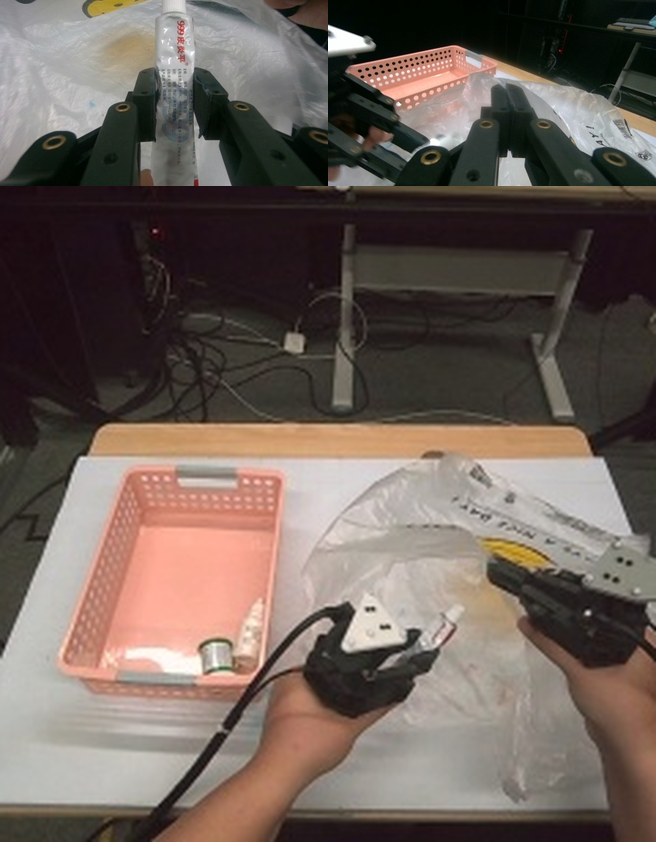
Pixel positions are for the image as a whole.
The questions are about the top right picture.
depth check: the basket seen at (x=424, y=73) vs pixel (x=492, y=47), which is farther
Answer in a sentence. Of the basket seen at (x=424, y=73) and pixel (x=492, y=47), the camera is farther from pixel (x=492, y=47).
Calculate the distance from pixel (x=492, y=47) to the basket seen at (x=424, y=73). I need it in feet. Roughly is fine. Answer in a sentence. Between pixel (x=492, y=47) and the basket seen at (x=424, y=73), the distance is 3 feet.
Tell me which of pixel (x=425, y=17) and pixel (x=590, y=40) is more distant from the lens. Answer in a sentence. Of pixel (x=425, y=17) and pixel (x=590, y=40), the one farther from the camera is pixel (x=590, y=40).
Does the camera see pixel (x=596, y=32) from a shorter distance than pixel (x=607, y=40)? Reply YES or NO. YES
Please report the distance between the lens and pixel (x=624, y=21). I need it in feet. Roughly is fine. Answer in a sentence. The z-distance from the camera to pixel (x=624, y=21) is 4 feet.
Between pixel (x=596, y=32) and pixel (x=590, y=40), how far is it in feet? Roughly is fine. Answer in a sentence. As the crow flies, pixel (x=590, y=40) to pixel (x=596, y=32) is 3 feet.
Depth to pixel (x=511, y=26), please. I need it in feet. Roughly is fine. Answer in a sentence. The distance from the camera to pixel (x=511, y=26) comes out to 5 feet.
